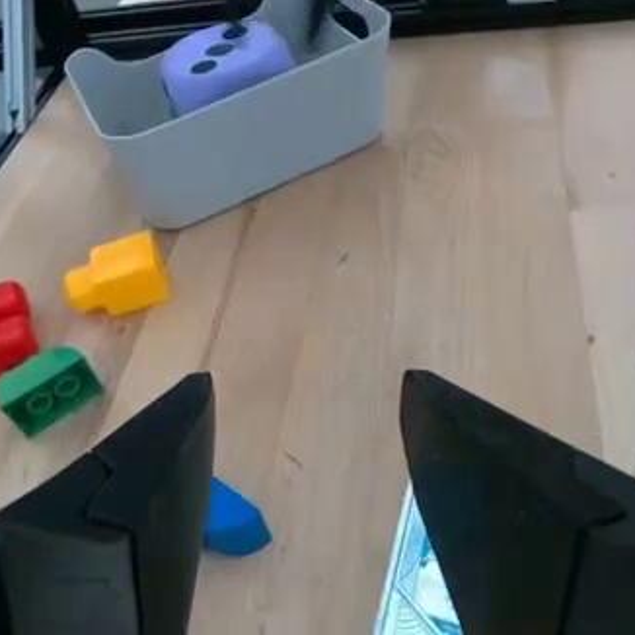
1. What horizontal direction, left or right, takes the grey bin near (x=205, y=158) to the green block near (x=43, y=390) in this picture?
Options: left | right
left
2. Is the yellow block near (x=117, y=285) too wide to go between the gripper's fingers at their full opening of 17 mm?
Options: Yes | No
Yes
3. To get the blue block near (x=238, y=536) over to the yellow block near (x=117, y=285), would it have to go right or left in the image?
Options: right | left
left
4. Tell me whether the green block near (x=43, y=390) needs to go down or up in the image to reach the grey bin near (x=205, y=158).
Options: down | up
up
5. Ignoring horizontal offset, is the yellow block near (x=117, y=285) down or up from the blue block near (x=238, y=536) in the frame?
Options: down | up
up
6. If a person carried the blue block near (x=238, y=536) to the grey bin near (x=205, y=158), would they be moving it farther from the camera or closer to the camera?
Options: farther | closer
farther
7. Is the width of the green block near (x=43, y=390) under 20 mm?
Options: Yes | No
No
